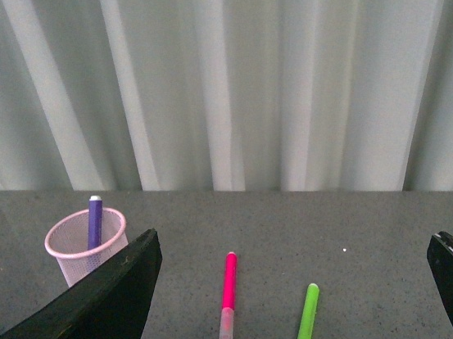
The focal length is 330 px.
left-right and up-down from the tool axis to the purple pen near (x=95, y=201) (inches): 8.9 to the left, 7.0 down
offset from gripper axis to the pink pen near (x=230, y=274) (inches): 2.0 to the left, 10.9 down
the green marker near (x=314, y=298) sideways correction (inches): 2.2 to the right
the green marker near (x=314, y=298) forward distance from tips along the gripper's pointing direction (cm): 19.8
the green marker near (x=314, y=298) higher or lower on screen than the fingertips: lower
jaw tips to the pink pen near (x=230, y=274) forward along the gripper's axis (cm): 23.4
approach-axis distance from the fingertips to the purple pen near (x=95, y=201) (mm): 265
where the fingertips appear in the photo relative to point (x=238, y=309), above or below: above
